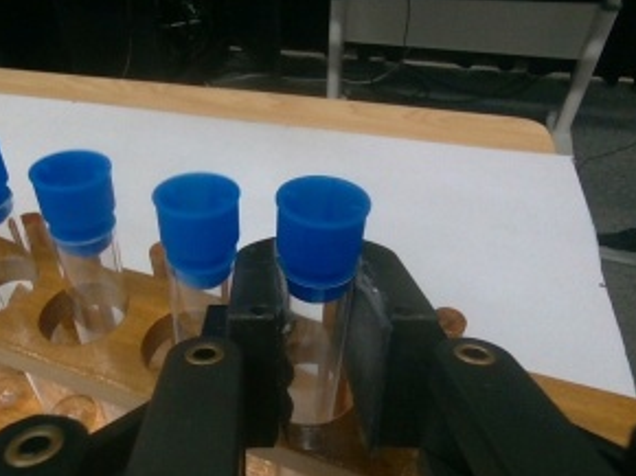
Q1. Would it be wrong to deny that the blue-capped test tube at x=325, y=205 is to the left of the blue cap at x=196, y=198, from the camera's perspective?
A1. no

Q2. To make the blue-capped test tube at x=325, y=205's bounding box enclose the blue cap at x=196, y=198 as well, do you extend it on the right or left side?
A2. left

